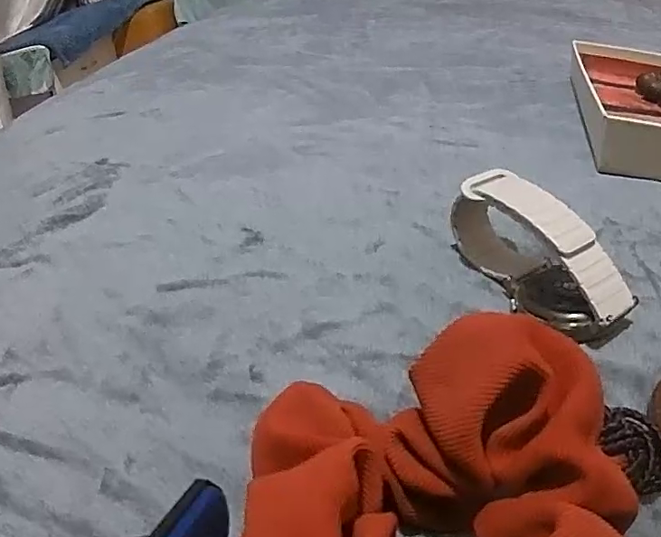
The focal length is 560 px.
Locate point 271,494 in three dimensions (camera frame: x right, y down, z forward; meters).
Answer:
(-0.012, 0.042, 0.098)

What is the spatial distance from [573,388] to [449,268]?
12.3 centimetres

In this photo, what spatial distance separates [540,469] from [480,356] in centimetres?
2.7

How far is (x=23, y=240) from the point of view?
11.53 inches

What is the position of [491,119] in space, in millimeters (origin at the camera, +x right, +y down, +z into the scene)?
(108, -105, 367)

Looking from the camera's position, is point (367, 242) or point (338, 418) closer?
point (338, 418)

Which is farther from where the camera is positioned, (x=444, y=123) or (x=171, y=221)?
(x=444, y=123)

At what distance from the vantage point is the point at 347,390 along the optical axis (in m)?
0.179

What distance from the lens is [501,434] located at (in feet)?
0.358

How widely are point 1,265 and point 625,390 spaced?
30.8 cm

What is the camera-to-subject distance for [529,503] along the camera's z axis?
101mm

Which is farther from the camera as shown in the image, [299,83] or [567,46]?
[567,46]

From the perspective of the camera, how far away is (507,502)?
0.106 m

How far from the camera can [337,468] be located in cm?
10.4

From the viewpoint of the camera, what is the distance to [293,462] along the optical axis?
119 mm

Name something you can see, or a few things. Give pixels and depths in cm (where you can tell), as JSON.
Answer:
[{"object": "brown braided hair tie", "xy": [642, 437]}, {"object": "orange scrunchie", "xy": [451, 510], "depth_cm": 12.1}, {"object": "white-strap watch", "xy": [542, 258]}]

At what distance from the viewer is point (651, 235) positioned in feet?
0.764

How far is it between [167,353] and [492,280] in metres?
0.131
